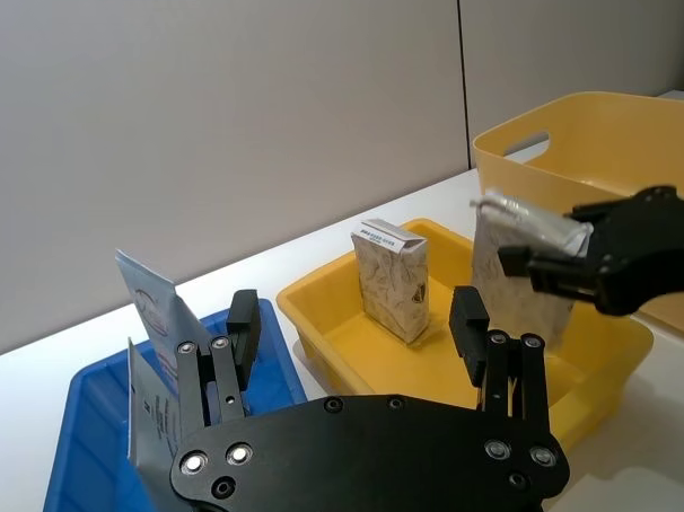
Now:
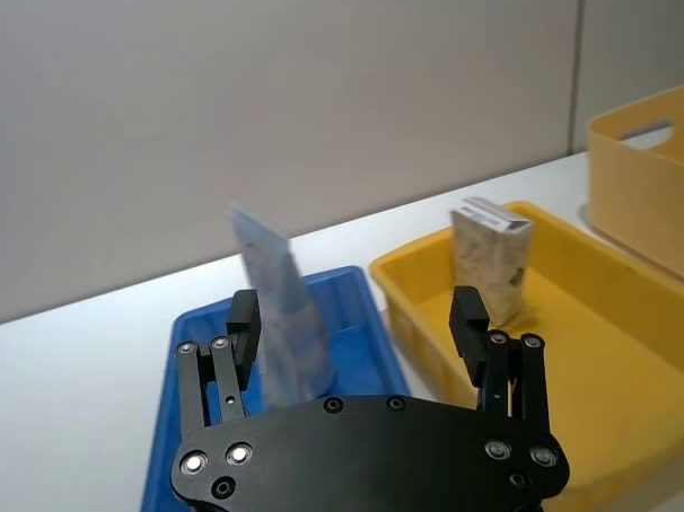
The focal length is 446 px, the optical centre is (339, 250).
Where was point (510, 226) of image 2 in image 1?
[405, 245]
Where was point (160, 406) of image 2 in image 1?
[52, 479]
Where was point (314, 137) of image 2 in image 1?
[216, 170]
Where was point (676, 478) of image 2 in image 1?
[574, 469]
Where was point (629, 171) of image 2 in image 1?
[512, 184]
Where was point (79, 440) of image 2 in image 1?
out of view
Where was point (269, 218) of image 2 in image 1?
[176, 256]
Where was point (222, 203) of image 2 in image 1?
[124, 245]
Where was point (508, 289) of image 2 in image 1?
[413, 306]
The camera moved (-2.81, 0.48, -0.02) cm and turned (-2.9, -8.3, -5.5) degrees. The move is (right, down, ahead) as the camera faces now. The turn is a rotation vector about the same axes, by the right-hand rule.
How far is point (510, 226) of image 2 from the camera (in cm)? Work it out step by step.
Match in image 1: (405, 245)
Lens distortion: small
Without the rotation = (405, 245) rotated by (2.9, 8.3, 5.5) degrees = (474, 232)
Disparity in x = 474 − 510 = -36 px
Pixels from centre = 474 − 339 = 135 px
Depth = (focal length × move right − pixels from centre × move ahead) ÷ disparity = (446 × (-2.81) − 135 × (-0.02)) ÷ (-36) = (-1253.26 − (-2.7)) ÷ (-36) = -1250.56 ÷ (-36) = 34.7 cm
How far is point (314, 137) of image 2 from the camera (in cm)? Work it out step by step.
Match in image 1: (216, 170)
Lens distortion: small
Without the rotation = (216, 170) rotated by (2.9, 8.3, 5.5) degrees = (291, 141)
Disparity in x = 291 − 314 = -23 px
Pixels from centre = 291 − 339 = -48 px
Depth = (focal length × move right − pixels from centre × move ahead) ÷ disparity = (446 × (-2.81) − (-48) × (-0.02)) ÷ (-23) = (-1253.26 − 0.96) ÷ (-23) = -1254.22 ÷ (-23) = 54.5 cm
